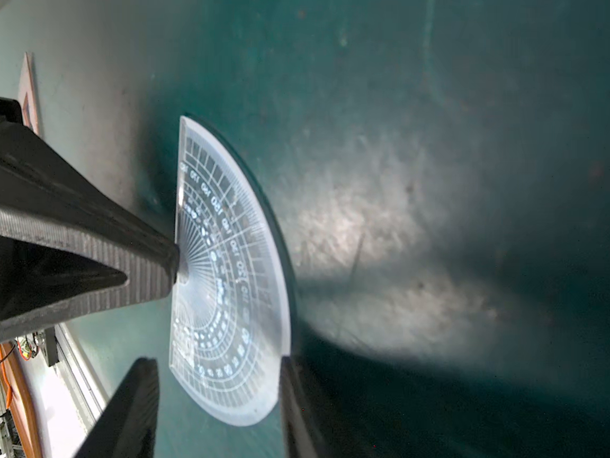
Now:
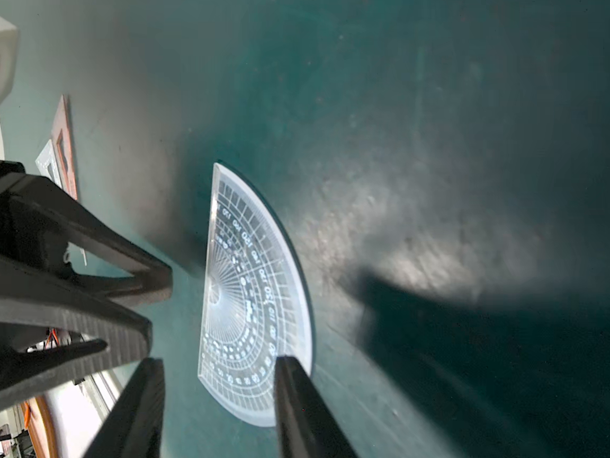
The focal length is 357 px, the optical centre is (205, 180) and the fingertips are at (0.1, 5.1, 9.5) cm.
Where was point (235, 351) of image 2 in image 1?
[206, 338]
